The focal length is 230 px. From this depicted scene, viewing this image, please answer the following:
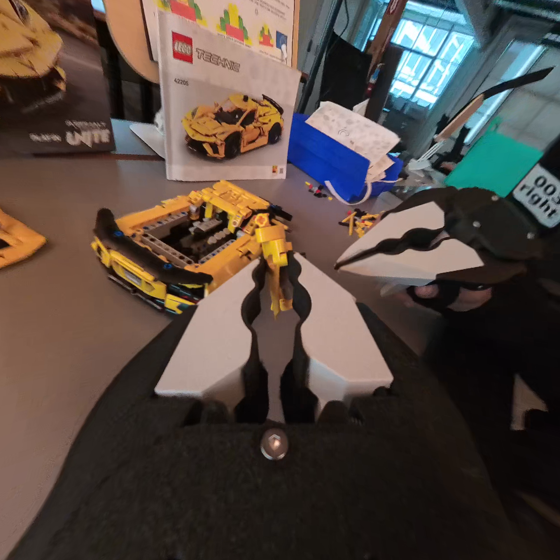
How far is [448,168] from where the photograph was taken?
7.600ft

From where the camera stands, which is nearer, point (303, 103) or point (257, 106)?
point (257, 106)

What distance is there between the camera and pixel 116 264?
190 mm

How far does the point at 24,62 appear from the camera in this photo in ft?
0.861

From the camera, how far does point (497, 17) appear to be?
4.574m

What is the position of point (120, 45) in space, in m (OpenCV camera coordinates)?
(-0.200, -0.292, 0.293)

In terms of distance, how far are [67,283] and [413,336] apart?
1.248 feet

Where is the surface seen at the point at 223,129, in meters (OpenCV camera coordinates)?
(-0.095, -0.251, 0.392)

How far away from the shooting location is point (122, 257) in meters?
0.179

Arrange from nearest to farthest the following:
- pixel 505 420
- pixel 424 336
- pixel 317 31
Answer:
1. pixel 505 420
2. pixel 424 336
3. pixel 317 31

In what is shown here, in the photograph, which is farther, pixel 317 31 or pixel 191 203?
pixel 317 31

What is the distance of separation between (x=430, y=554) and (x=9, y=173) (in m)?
0.453

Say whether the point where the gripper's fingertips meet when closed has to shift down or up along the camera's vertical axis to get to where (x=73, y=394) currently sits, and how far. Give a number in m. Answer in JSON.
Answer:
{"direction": "down", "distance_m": 0.090}

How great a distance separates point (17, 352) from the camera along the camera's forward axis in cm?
16.1

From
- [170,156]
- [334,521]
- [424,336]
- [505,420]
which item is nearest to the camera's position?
[334,521]

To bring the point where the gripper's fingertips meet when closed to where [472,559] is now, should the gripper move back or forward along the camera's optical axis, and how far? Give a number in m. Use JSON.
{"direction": "back", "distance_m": 0.116}

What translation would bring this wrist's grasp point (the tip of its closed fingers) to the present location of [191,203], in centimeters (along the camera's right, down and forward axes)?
(-10.1, -7.3, 11.6)

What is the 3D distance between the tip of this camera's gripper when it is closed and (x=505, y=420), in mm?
276

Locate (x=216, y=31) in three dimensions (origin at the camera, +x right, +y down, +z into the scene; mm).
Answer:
(-97, -381, 360)

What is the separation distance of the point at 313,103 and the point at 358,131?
4336 mm

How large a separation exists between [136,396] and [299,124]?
667 millimetres

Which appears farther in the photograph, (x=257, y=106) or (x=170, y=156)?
(x=257, y=106)

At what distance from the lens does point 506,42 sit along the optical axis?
4.649 metres

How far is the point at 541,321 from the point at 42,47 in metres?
0.640

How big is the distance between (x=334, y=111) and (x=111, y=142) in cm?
55.7

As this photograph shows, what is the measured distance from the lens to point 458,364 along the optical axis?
0.866ft

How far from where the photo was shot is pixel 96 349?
6.98 inches
